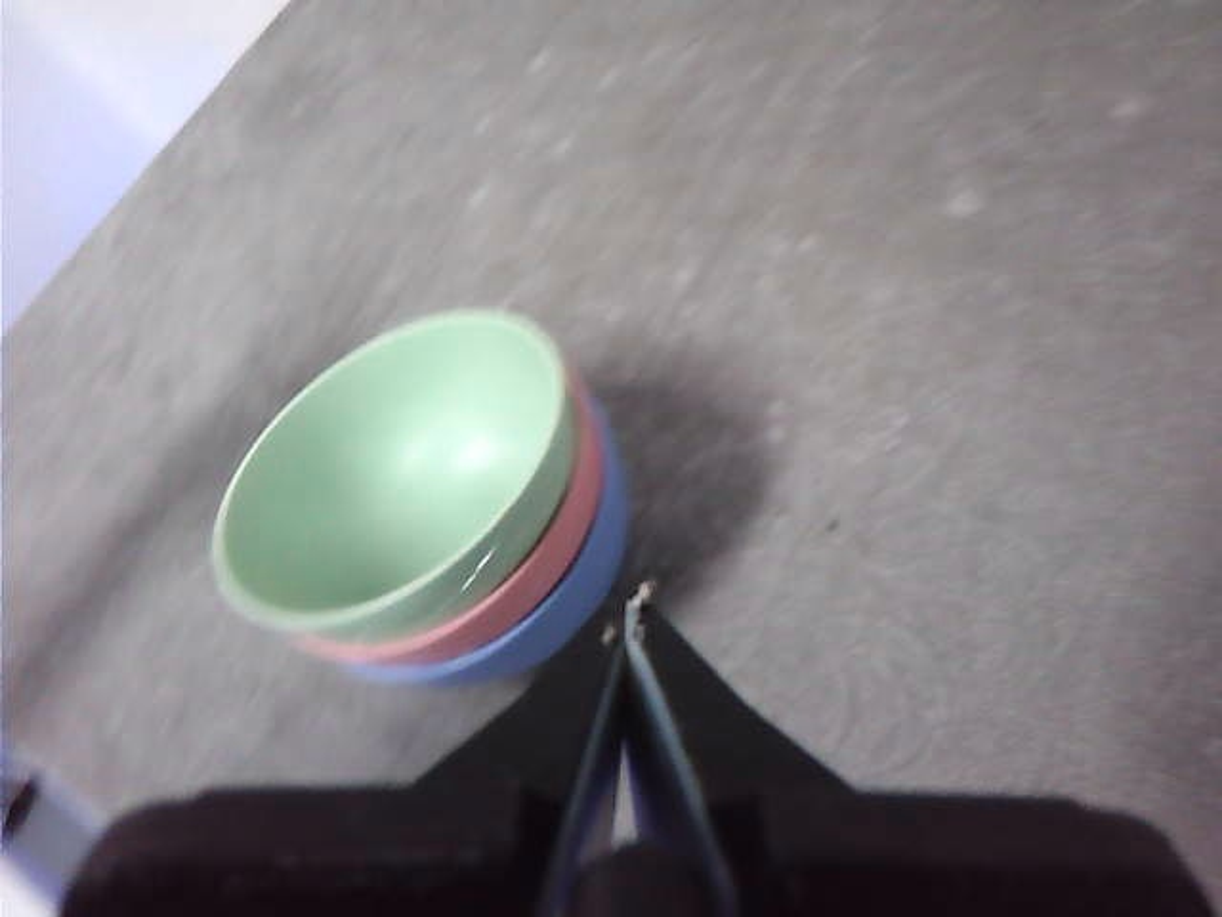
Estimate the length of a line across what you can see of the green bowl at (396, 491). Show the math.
True size ≈ 14.1 cm
Opposite edges: (264, 624), (548, 339)
Size in pixels = √((548 − 264)² + (624 − 339)²) = 402 px
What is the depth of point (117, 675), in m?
0.478
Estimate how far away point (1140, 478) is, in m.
0.322
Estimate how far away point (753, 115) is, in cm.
52.2
